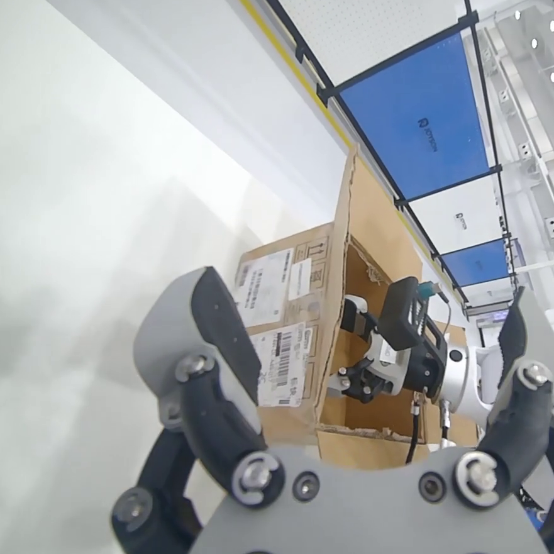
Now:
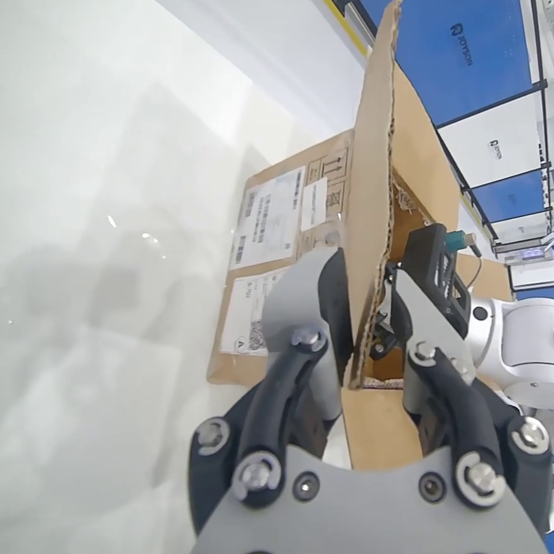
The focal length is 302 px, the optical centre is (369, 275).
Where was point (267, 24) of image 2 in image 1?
[259, 112]
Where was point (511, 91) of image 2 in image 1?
[471, 173]
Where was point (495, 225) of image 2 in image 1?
[465, 289]
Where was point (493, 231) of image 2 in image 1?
[463, 295]
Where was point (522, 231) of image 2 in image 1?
[490, 294]
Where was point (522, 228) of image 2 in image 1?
[490, 292]
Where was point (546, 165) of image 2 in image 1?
[507, 235]
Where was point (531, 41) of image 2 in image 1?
[486, 131]
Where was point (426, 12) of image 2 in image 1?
[396, 107]
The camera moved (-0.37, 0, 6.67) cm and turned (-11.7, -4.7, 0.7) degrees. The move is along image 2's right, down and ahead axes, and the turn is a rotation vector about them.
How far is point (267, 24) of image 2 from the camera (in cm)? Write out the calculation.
Same point in image 1: (259, 112)
Lens distortion: too large to triangulate
Depth: about 130.8 cm
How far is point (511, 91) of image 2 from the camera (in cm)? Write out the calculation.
Same point in image 1: (471, 173)
Lens distortion: too large to triangulate
Depth: about 270.0 cm
